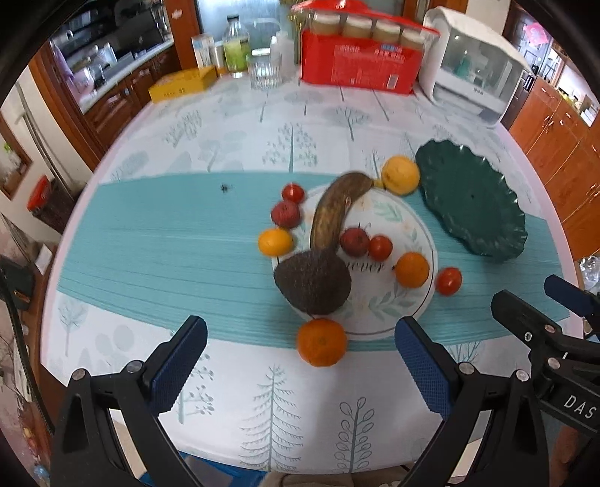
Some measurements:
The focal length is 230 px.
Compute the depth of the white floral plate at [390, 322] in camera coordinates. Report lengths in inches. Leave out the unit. 8.9
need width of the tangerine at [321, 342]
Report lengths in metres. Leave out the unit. 0.046
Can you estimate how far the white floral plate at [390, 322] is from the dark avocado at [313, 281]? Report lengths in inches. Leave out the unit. 4.2
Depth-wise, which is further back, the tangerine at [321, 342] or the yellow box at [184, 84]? yellow box
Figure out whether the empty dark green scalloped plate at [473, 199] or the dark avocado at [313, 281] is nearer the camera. dark avocado
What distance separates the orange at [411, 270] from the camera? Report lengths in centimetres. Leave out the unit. 21.8
